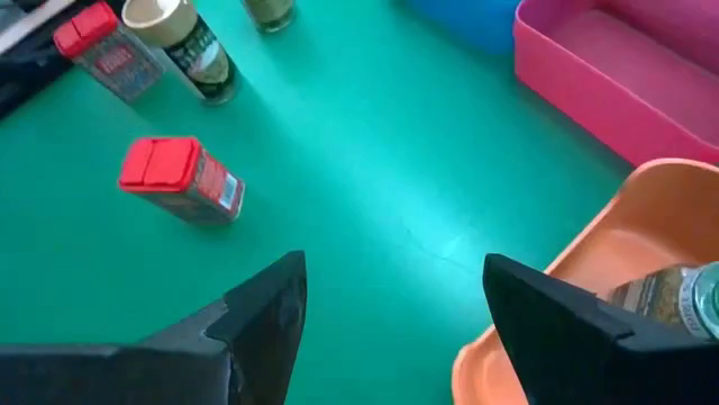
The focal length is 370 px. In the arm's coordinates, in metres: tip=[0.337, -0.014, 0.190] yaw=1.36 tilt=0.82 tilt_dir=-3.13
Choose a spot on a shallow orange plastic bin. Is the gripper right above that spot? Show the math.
Shallow orange plastic bin: at (653, 231)
Going straight down, the gripper lands at: (437, 333)
Offset right in the image: about 0.161 m
Offset up in the image: about 0.065 m
Image right, in the arm's axes = (cos(yaw), sin(yaw)) = (cos(1.36), sin(1.36)) = (0.209, 0.978)
Image up, in the arm's axes = (-sin(yaw), cos(yaw)) = (-0.978, 0.209)
Move = offset right * image right + offset up * image up = 0.161 * (0.209, 0.978) + 0.065 * (-0.978, 0.209) = (-0.030, 0.171) m
New position = tip + move = (0.337, -0.014) + (-0.030, 0.171) = (0.307, 0.157) m
Distance to move = sqrt((-0.030)^2 + 0.171^2) = 0.174 m
Lined up (within 0.02 m)? 0.174 >= 0.02, so no
